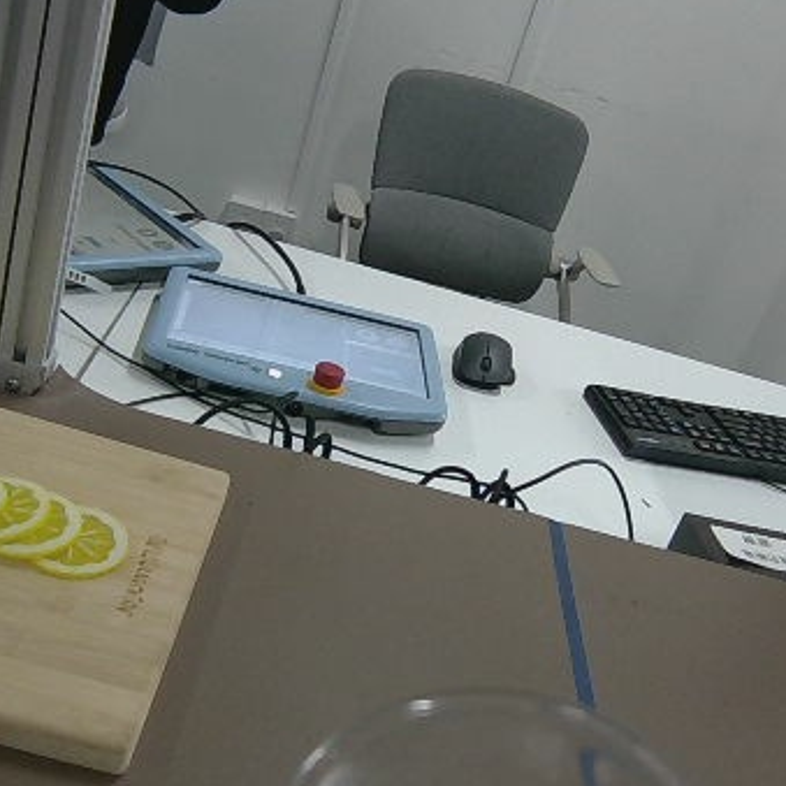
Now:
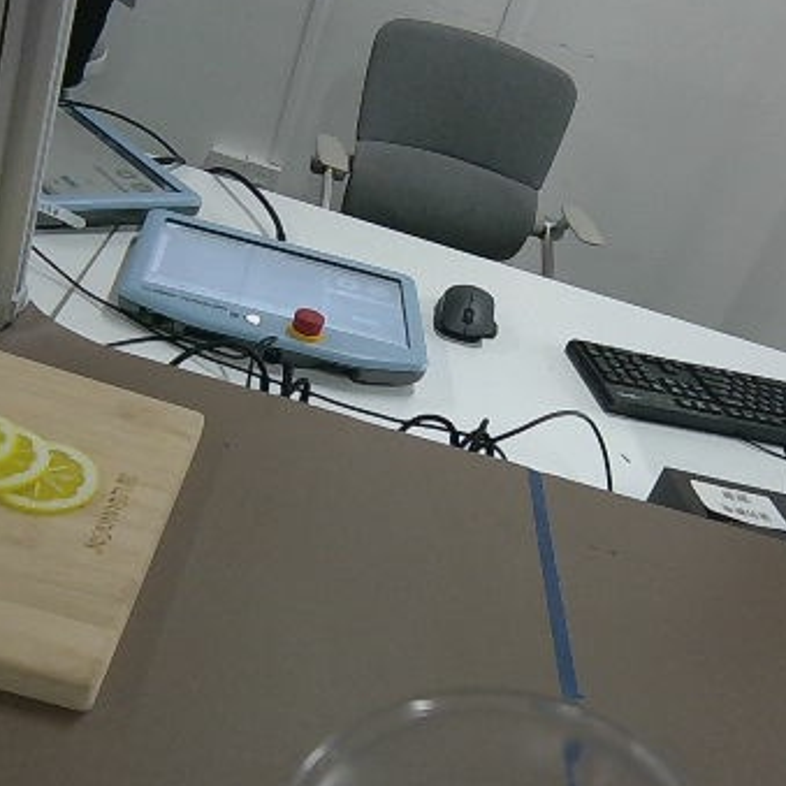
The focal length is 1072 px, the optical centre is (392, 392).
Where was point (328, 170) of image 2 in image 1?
[344, 218]
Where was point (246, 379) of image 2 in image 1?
[270, 435]
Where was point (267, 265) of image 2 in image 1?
[287, 318]
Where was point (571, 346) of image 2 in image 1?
[589, 391]
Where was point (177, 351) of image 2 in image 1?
[201, 408]
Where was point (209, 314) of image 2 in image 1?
[232, 369]
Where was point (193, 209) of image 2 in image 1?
[214, 265]
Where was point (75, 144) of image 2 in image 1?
[97, 204]
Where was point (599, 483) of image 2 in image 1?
[619, 531]
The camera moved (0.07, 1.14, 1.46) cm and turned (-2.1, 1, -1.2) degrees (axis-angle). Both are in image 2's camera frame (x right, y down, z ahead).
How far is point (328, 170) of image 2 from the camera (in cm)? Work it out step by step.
Match in image 1: (344, 218)
Lens distortion: small
Without the rotation = (344, 218) rotated by (2.1, -1, 1.2) degrees = (329, 176)
Disparity in y = 176 - 170 = 6 px, too small to triangulate
Depth ≈ 206.5 cm
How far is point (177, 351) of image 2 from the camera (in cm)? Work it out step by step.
Match in image 1: (201, 408)
Lens distortion: small
Without the rotation = (201, 408) rotated by (2.1, -1, 1.2) degrees = (182, 364)
Disparity in y = 364 - 351 = 13 px
Pixels from centre = 364 - 392 = -28 px
Depth = (focal length * move down - pixels from centre * move ahead) / disparity = (1072 * 1.14 - (-28) * 1.46) / 13 = (1222.08 - (-40.88)) / 13 = 1262.96 / 13 = 97.2 cm
